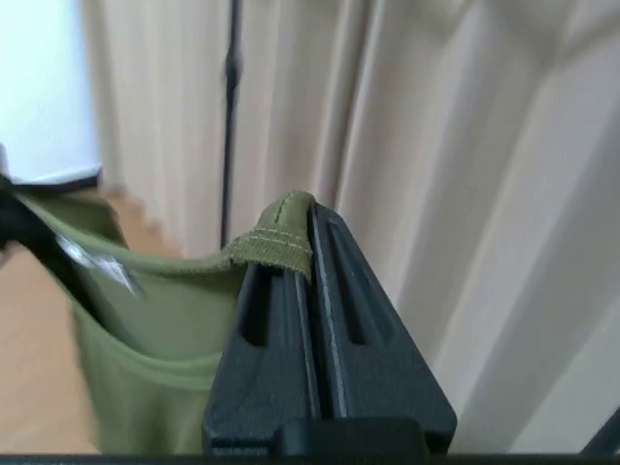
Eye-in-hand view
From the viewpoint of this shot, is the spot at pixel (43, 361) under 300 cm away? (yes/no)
Yes.
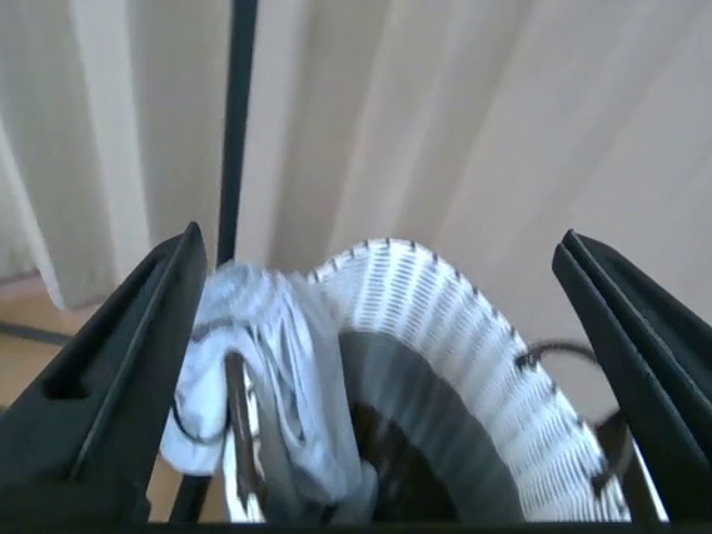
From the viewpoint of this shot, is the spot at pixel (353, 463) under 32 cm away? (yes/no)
No.
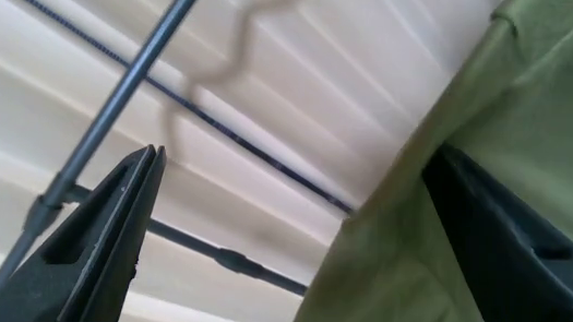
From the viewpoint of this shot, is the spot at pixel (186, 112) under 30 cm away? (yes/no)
No.
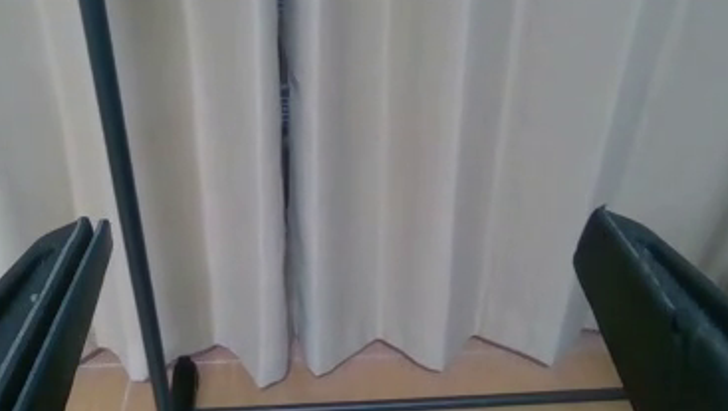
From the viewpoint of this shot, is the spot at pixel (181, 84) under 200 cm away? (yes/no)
Yes.
